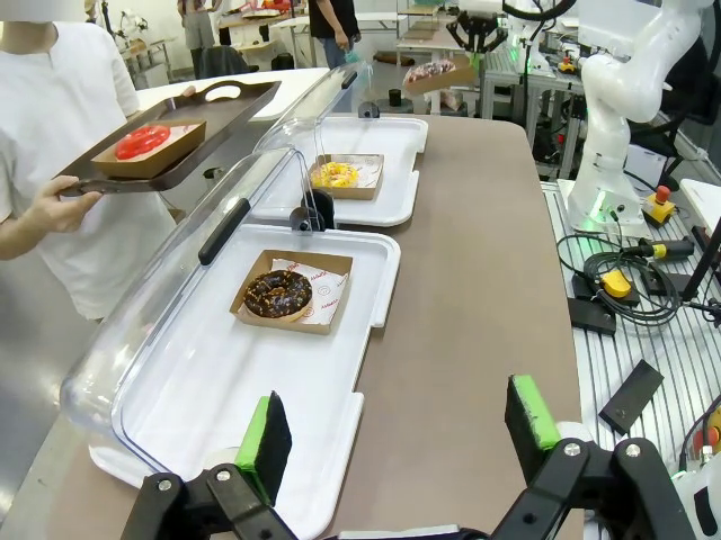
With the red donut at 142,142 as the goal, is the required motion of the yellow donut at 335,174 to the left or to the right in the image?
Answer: left
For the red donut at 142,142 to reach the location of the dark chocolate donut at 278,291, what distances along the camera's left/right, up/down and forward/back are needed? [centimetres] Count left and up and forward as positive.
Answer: -18.9, -20.5, +5.8
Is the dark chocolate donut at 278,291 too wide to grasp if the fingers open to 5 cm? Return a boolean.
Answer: True
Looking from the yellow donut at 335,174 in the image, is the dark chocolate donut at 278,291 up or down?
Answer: down
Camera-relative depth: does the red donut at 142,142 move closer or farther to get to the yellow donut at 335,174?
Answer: farther
